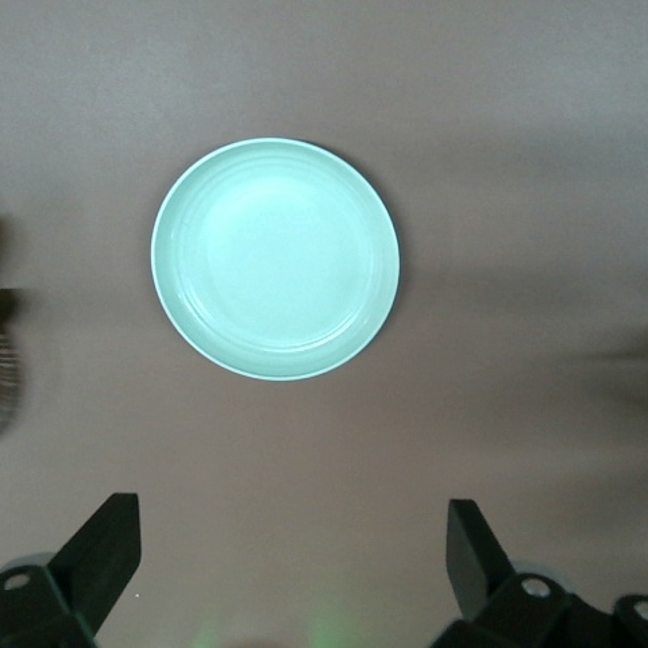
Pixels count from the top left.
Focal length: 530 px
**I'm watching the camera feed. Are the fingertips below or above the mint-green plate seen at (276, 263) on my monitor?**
In the frame, the fingertips are below the mint-green plate seen at (276, 263).

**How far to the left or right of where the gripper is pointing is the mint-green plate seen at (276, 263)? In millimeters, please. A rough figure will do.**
Close to 33 mm to the left.

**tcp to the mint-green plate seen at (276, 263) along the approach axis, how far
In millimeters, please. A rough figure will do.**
285 mm in the pointing direction.

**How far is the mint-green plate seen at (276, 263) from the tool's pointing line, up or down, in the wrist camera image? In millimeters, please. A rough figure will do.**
You need 93 mm up.

